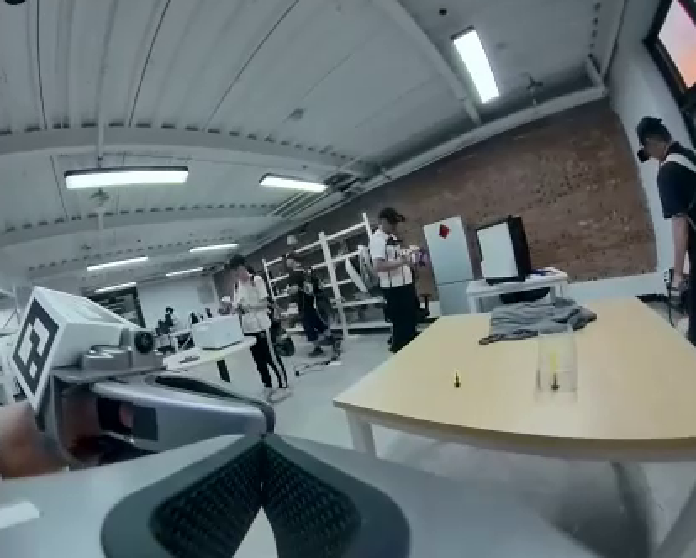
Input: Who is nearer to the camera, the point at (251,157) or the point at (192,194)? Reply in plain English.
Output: Going with the point at (251,157).
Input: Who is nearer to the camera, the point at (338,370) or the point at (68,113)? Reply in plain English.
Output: Going with the point at (68,113).
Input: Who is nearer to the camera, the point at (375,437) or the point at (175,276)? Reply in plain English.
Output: Going with the point at (375,437).
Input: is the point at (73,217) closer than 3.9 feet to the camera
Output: no
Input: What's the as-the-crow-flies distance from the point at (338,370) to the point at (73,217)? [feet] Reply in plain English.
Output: Best guess: 14.2 feet.
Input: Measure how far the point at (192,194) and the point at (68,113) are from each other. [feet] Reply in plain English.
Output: Straight line: 7.7 feet.
